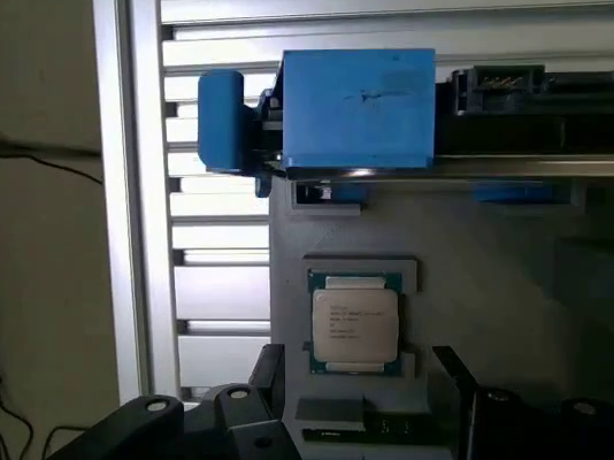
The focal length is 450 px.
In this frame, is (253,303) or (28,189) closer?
(253,303)

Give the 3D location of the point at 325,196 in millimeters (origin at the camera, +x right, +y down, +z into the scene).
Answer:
(9, -17, 224)

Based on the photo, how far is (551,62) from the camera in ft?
0.724

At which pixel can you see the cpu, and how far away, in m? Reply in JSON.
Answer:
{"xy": [354, 324], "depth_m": 0.223}

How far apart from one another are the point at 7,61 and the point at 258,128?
4.308 ft

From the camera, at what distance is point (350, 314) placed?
22.3 centimetres

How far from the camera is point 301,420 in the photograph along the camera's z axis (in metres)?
0.224

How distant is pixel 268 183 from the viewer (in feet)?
0.368

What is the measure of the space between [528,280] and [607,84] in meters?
0.168

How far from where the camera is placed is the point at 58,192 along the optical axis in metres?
1.139

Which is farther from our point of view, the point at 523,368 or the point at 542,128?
the point at 523,368

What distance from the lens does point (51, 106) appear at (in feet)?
3.623

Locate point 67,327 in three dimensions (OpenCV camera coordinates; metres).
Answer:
(-0.618, 0.250, 1.178)

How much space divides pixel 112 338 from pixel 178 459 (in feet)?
3.899

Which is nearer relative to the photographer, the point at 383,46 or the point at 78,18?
the point at 383,46

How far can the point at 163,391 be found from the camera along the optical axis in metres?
0.261

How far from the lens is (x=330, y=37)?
0.760ft

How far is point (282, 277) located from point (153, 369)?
9.6 cm
